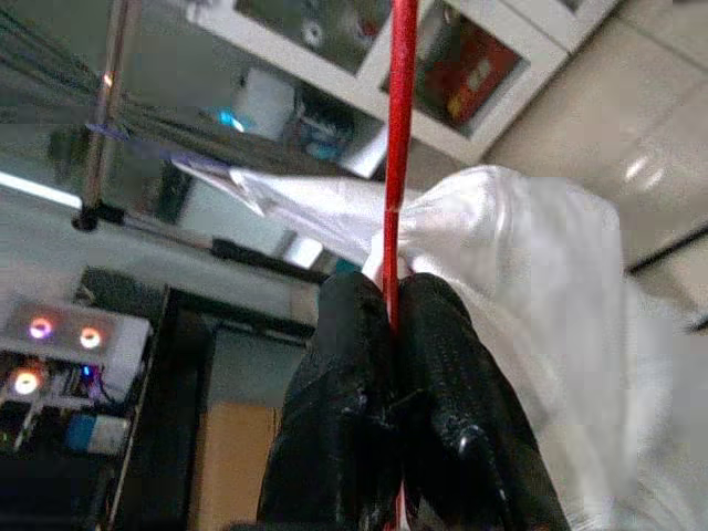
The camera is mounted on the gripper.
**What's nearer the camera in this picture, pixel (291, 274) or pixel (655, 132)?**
pixel (291, 274)

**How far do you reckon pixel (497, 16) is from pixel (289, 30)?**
44.5 centimetres

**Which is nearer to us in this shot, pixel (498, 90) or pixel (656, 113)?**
pixel (656, 113)

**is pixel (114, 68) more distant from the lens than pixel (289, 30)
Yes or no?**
no

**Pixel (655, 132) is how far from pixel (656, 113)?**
4.1 centimetres

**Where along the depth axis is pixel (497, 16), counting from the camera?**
94.3 centimetres

